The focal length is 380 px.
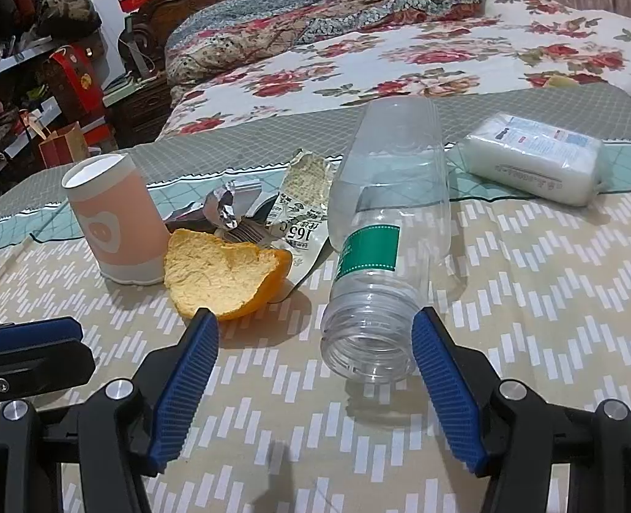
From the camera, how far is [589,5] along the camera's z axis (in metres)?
0.853

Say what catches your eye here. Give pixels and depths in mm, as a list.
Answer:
- printed wrapper (302,207): 248 mm

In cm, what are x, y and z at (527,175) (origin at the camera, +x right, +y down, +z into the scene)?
(14.1, -5.1, 21.8)

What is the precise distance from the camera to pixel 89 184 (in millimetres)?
196

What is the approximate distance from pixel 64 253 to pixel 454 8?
4.621 feet

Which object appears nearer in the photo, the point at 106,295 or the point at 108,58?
the point at 106,295

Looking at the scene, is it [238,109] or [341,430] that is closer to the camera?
[341,430]

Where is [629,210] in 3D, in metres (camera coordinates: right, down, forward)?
(0.216, -0.026, 0.192)

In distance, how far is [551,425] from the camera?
0.200 feet

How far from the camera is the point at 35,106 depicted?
143.9cm

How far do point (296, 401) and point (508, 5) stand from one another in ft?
4.899

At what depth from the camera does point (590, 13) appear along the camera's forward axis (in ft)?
2.493

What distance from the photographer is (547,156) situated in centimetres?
20.4

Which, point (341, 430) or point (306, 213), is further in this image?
point (306, 213)

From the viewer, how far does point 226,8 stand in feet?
5.185

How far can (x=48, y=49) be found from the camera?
1399mm

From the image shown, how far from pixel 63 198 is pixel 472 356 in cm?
52.0

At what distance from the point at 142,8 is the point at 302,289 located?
2.267m
